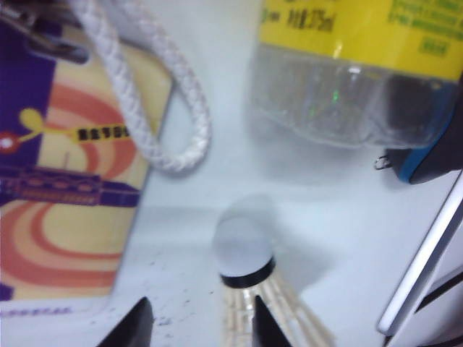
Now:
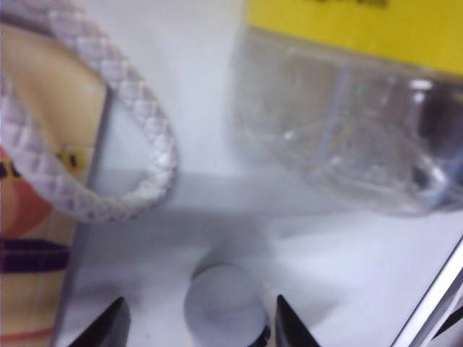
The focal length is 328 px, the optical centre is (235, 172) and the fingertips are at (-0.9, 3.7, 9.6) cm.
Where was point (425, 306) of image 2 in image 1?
[408, 278]
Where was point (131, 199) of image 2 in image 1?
[182, 156]
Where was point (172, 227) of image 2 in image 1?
[206, 184]
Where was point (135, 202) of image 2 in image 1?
[185, 158]
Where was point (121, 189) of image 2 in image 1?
[175, 150]
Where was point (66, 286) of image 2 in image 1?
[134, 221]
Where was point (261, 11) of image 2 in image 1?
[268, 33]
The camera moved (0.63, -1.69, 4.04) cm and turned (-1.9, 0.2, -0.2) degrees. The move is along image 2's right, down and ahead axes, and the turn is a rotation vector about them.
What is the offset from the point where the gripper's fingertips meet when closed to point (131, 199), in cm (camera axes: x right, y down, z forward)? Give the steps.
Match in image 1: (182, 156)
Lens distortion: small
With the camera's turn undone = (182, 156) rotated by (1.9, -0.2, 0.2) degrees = (181, 145)
Shift in y = 145 - 199 = -54 px
Pixels from centre = 145 - 172 = -27 px
Depth = (focal length * move down - pixels from centre * move ahead) / shift = (328 * (-1.69) - (-27) * 4.04) / (-54) = (-554.32 - (-109.08)) / (-54) = -445.24 / (-54) = 8.2 cm
Right of the camera = (x - centre x) * depth / focal length = (131 - 235) * 8.2 / 328 = -2.6 cm
Down from the camera = (y - centre y) * depth / focal length = (199 - 172) * 8.2 / 328 = 0.7 cm
Offset = (right, down, depth) - fingertips = (-2.6, 0.7, 8.2) - (-0.9, 3.7, 9.6) = (-1.7, -3.0, -1.4) cm
Between the fingers? no
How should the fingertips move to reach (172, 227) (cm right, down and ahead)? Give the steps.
Match in image 1: (206, 184)
Lens distortion: small
With the camera's turn undone = (206, 184) rotated by (1.9, -0.2, 0.2) degrees = (205, 173)
Shift in y = 173 - 227 = -54 px
Pixels from centre = 173 - 172 = 1 px
Depth = (focal length * move down - pixels from centre * move ahead) / shift = (328 * (-1.69) - 1 * 4.04) / (-54) = (-554.32 - 4.04) / (-54) = -558.36 / (-54) = 10.3 cm
Right of the camera = (x - centre x) * depth / focal length = (172 - 235) * 10.3 / 328 = -2.0 cm
Down from the camera = (y - centre y) * depth / focal length = (227 - 172) * 10.3 / 328 = 1.7 cm
Offset = (right, down, depth) - fingertips = (-2.0, 1.7, 10.3) - (-0.9, 3.7, 9.6) = (-1.1, -2.0, 0.7) cm
Between the fingers? no
